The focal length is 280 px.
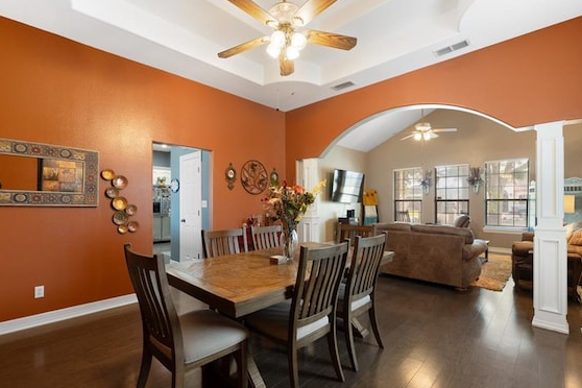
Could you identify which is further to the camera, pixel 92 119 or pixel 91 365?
pixel 92 119

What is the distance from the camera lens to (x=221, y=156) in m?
4.55

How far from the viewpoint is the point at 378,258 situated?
93.0 inches

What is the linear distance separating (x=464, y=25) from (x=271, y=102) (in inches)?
121

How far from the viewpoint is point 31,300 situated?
2.75 m

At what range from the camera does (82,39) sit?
10.1ft

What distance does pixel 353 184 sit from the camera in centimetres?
832

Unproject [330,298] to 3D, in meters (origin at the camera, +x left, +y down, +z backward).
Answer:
(-0.27, 0.75, -1.98)

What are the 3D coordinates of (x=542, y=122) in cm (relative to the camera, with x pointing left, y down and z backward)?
(-264, -75, -306)

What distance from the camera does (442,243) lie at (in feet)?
13.3

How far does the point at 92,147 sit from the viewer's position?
3.20 meters

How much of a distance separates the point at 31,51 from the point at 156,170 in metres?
5.69

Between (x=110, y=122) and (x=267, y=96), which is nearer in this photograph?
(x=110, y=122)

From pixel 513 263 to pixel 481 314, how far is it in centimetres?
156

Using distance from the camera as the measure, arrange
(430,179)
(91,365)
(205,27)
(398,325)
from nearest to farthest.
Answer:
(91,365)
(398,325)
(205,27)
(430,179)

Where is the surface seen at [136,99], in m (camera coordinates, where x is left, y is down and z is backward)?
(2.04, -1.24, -3.57)

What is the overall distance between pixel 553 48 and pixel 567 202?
10.9 ft

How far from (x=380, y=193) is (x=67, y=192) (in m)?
8.29

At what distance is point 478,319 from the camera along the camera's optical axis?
3.07 m

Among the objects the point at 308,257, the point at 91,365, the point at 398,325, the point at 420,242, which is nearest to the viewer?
the point at 308,257

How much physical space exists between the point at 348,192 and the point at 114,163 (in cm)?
616

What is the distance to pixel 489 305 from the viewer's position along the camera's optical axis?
3488 millimetres

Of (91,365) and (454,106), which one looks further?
(454,106)
